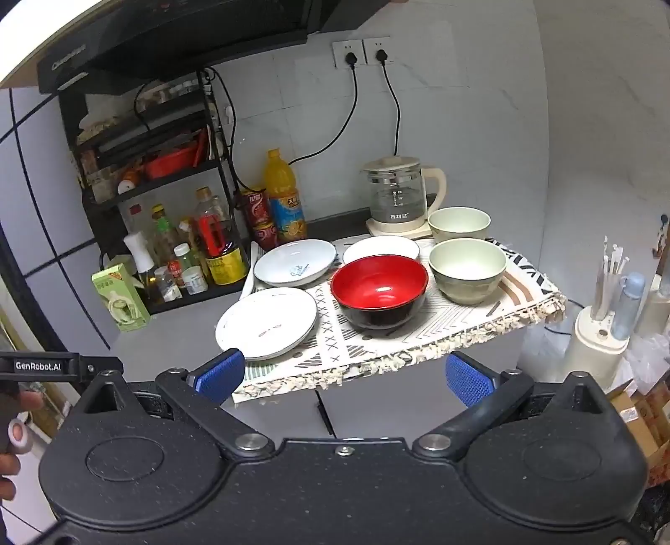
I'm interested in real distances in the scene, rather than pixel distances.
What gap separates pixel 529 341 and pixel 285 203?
99.3cm

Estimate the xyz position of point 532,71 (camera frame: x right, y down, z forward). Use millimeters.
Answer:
(686, -751, 795)

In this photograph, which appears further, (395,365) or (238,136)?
(238,136)

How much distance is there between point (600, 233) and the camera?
2.749 ft

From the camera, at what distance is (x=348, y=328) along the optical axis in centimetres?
55.1

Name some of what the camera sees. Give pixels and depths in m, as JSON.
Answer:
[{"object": "red bowl", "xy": [379, 289], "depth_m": 0.585}]

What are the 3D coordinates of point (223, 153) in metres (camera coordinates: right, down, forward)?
(-0.317, -0.323, 0.729)

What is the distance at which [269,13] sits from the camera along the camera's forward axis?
1.401ft

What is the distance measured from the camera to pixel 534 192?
105.0 cm

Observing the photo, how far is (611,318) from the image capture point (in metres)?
0.697

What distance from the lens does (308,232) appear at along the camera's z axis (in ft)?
2.953

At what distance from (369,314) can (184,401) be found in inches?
16.39

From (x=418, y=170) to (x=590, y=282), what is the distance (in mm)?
856

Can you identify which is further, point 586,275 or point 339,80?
point 586,275

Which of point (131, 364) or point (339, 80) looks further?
point (339, 80)

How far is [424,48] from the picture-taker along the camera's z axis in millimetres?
719

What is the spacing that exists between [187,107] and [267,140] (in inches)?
9.62

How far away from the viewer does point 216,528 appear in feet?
0.106
